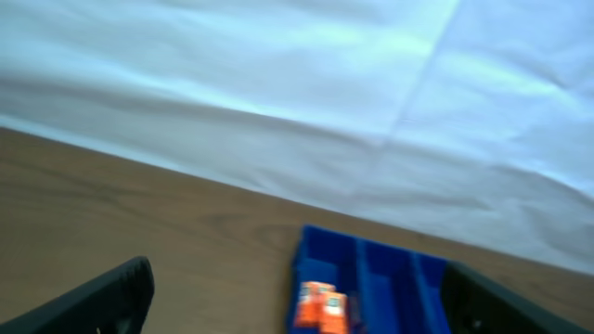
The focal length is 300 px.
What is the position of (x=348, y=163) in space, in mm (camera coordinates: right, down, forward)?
(108, -8, 559)

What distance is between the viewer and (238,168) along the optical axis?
592 mm

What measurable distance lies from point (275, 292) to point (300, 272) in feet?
0.28

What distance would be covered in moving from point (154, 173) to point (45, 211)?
0.589ft

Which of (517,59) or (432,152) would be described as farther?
(432,152)

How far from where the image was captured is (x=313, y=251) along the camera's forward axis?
20.84 inches

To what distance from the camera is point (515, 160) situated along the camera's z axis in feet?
1.74

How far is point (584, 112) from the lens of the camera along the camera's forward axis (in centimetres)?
47.7

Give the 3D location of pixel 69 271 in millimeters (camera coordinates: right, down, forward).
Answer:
(-309, 145, 417)

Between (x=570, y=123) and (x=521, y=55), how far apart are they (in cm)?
16.2

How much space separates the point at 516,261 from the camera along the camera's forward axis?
2.294ft

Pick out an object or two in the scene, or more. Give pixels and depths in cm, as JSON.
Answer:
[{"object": "orange candies", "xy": [319, 307], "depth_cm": 44.5}, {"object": "tray", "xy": [390, 277], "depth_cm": 54.4}]

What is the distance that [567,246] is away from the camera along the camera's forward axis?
672mm

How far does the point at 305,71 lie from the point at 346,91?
0.07 meters

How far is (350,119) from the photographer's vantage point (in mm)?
503

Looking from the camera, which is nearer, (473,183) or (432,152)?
(432,152)

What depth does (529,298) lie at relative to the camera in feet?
2.04

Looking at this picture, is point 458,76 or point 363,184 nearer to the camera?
point 458,76
